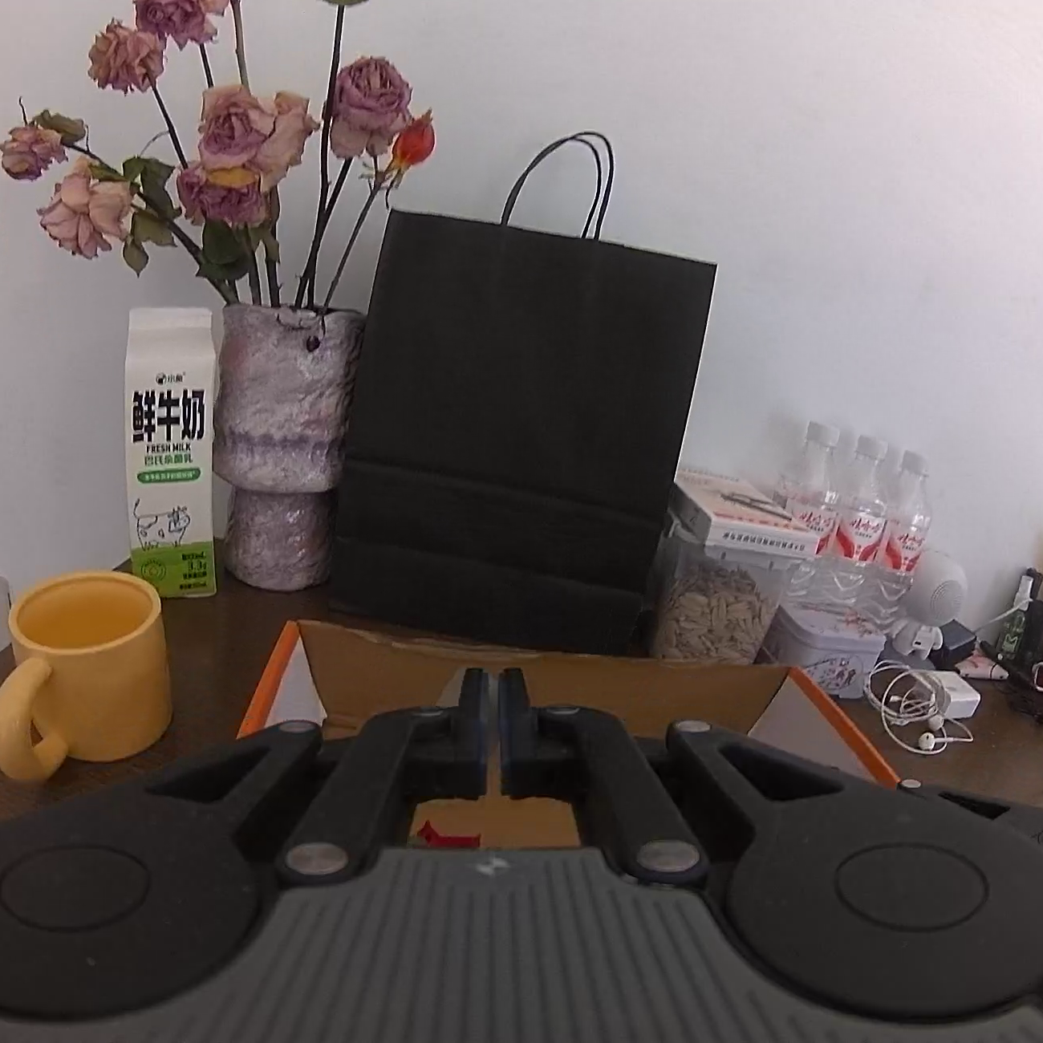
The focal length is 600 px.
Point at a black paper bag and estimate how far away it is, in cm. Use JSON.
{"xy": [530, 367], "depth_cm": 43.6}
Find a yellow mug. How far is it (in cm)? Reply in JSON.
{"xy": [89, 682], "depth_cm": 25.1}
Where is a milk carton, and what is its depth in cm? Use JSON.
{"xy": [169, 378], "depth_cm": 39.3}
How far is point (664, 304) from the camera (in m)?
0.405
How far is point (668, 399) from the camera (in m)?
0.424
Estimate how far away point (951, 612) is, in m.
0.515
